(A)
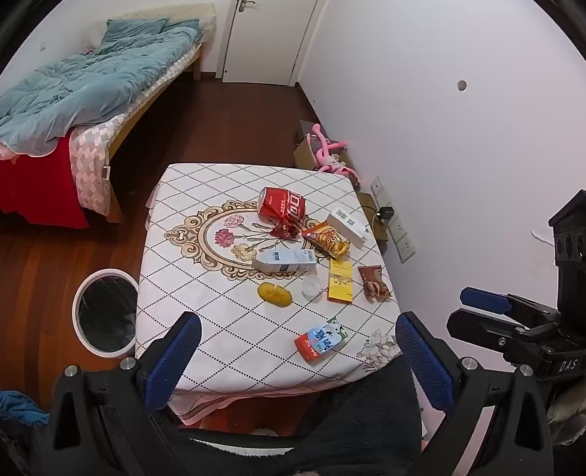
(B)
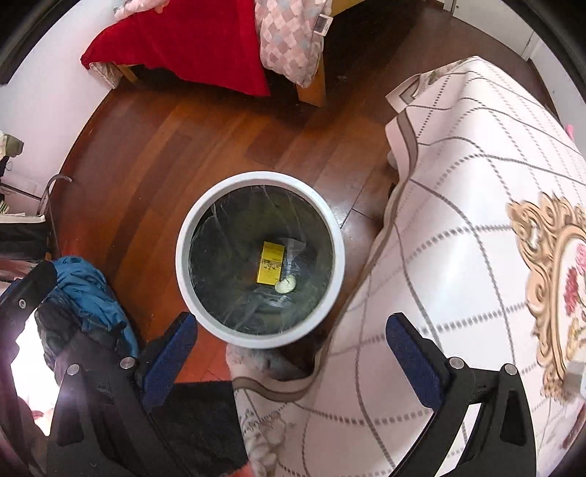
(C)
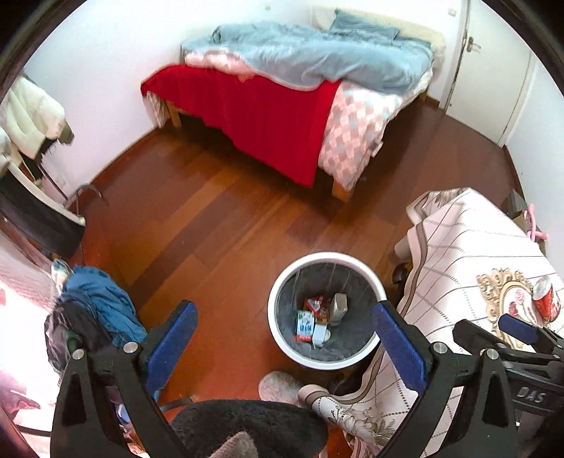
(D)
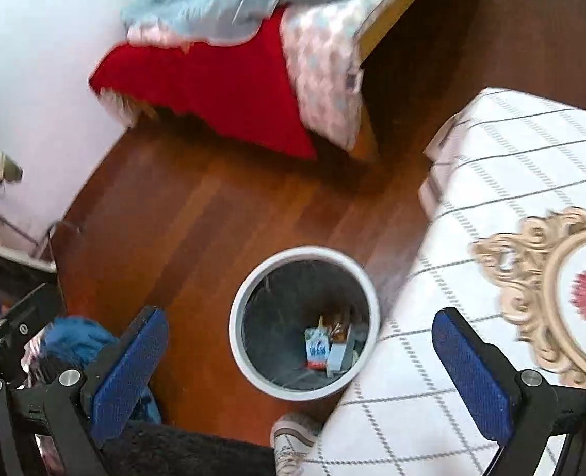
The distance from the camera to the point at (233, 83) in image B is 56.7 cm.
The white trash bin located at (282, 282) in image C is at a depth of 44.3 cm.
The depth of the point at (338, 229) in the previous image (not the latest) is 83.2 cm.
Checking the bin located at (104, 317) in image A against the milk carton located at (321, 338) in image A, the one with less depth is the milk carton.
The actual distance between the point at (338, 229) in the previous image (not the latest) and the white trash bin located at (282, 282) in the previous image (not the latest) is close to 46.3 cm.
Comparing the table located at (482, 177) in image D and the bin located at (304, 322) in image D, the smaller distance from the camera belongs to the table.
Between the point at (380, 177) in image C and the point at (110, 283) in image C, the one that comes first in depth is the point at (110, 283) in image C.
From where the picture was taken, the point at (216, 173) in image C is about 102.6 cm away.
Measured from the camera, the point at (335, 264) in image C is 47.8 cm away.
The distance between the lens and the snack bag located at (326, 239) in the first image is 53.4 cm.
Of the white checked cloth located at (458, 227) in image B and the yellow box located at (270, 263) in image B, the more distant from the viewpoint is the yellow box.
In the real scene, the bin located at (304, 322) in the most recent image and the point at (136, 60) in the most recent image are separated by 117.9 cm, point to point.
